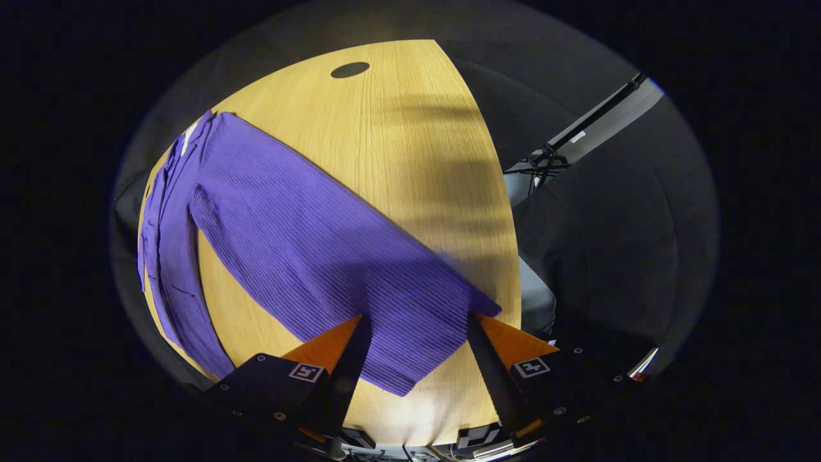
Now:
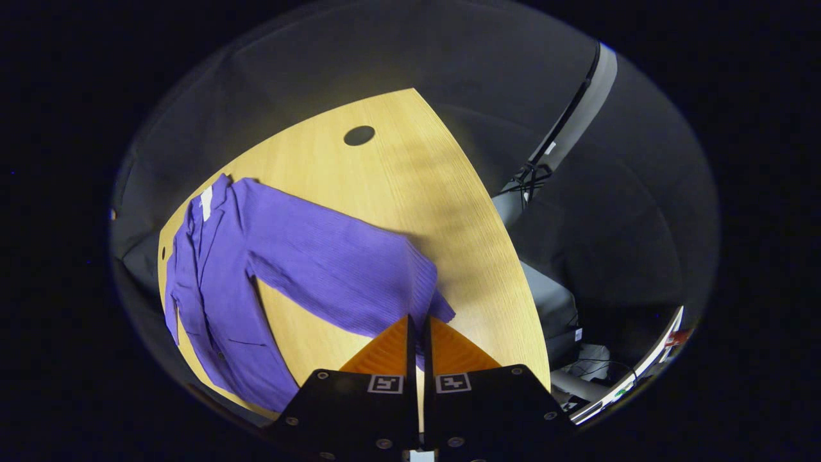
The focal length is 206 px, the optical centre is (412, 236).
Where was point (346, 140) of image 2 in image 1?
[334, 73]
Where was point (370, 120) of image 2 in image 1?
[369, 58]
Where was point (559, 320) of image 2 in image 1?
[535, 322]
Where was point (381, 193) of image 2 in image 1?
[346, 125]
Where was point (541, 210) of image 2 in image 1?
[547, 200]
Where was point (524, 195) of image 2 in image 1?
[535, 180]
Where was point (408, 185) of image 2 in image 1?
[383, 119]
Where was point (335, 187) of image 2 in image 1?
[298, 117]
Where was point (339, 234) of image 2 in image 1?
[279, 171]
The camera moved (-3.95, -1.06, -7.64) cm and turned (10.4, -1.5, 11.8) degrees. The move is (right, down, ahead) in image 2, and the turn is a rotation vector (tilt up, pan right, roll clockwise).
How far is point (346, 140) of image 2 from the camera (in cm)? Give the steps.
In image 1: (334, 73)
Lens distortion: too large to triangulate
Depth ≈ 30.3 cm
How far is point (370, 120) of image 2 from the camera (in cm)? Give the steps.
In image 1: (369, 58)
Lens distortion: too large to triangulate
Depth ≈ 31.6 cm
